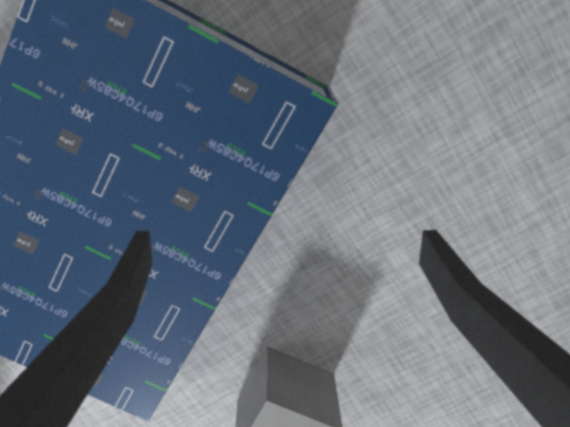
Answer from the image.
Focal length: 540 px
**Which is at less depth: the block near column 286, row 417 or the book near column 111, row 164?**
Going with the book.

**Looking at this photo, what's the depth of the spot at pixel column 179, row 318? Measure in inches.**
Close to 9.3 in.

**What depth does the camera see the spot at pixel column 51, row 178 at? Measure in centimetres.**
The depth is 21.0 cm.

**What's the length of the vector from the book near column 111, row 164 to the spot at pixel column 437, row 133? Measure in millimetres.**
141 mm or so.

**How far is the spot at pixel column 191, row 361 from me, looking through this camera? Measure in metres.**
It's 0.290 m away.

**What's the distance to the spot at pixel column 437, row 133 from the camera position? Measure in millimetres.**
It's 242 mm away.

